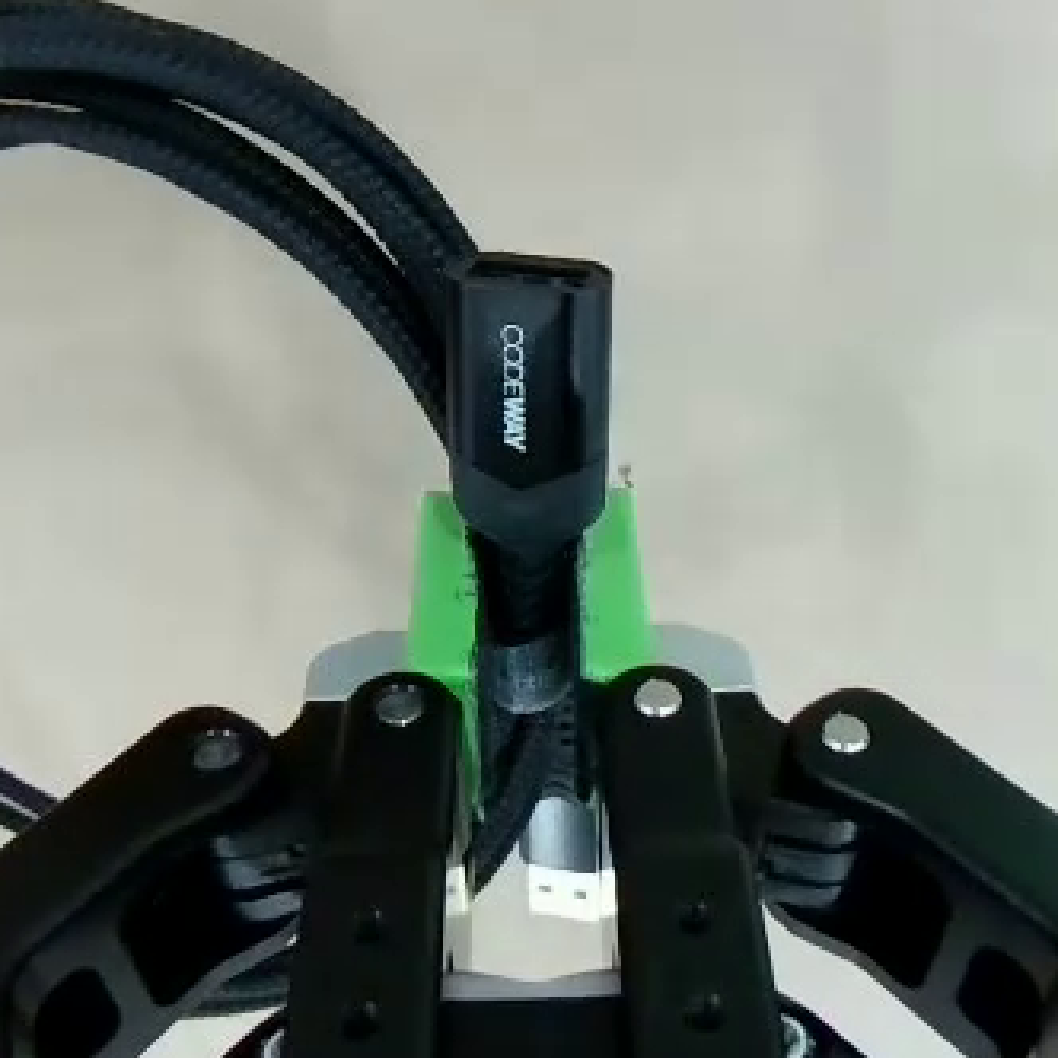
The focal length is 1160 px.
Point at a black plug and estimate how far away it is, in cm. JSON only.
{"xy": [530, 320], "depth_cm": 12.6}
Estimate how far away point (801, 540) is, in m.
0.253
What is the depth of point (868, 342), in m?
0.236
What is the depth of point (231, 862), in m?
0.101
